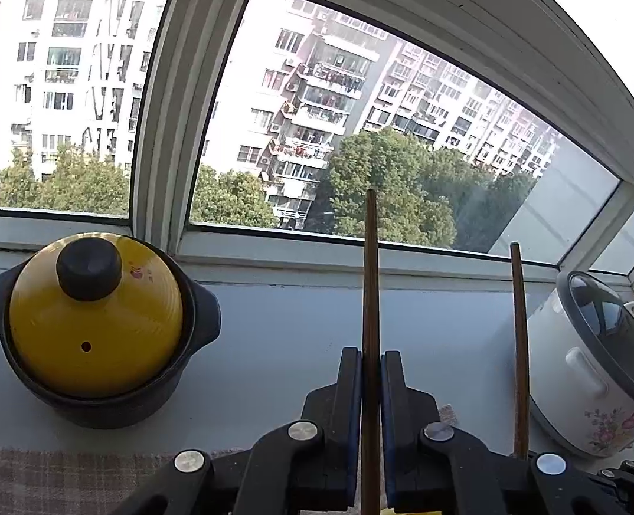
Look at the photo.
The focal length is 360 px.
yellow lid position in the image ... column 95, row 321
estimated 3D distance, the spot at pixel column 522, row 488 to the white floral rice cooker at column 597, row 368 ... 36 cm
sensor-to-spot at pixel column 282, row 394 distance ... 33 cm
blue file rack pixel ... not in the image
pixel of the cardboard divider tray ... not in view
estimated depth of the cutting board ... cutting board not visible
